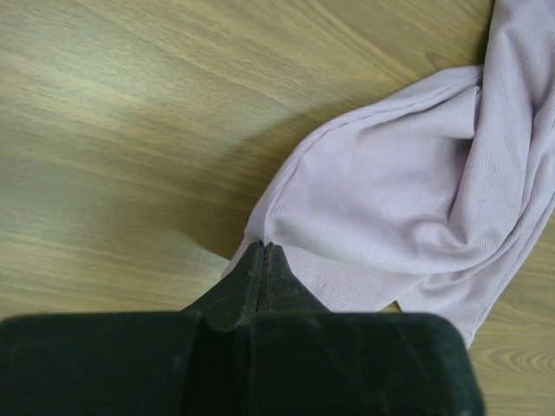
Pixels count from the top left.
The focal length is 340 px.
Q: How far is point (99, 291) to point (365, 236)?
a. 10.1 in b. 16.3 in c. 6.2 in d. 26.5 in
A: c. 6.2 in
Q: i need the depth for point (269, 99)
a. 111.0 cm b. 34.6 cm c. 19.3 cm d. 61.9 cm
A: c. 19.3 cm
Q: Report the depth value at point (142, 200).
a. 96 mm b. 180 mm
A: b. 180 mm
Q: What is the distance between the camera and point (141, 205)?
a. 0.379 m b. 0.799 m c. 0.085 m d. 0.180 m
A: d. 0.180 m
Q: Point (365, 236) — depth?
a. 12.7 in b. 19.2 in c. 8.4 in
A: c. 8.4 in
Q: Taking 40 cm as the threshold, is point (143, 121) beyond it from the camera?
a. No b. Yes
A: a. No
